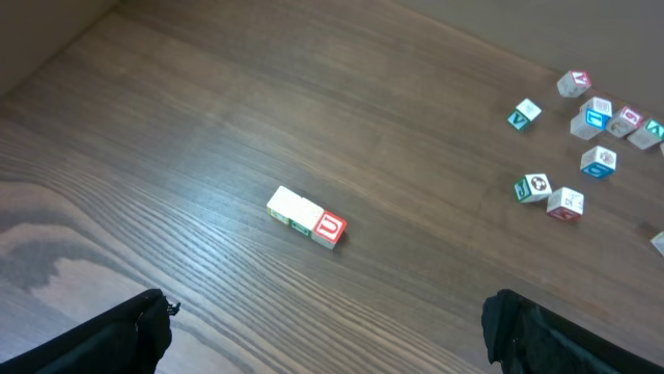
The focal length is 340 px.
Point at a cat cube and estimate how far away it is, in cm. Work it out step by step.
Position in the image: (598, 159)
Edge pixels: (593, 176), (604, 148)
Apparent size = √((604 - 593)² + (176 - 148)²) = 30 px
Physical size ≈ 4.2 cm
Distance = focal length · physical size / apparent size = 340 · 4.2 / 30 = 47.6 cm
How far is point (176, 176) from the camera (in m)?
0.421
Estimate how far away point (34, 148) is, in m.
0.415
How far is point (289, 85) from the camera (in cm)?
49.8
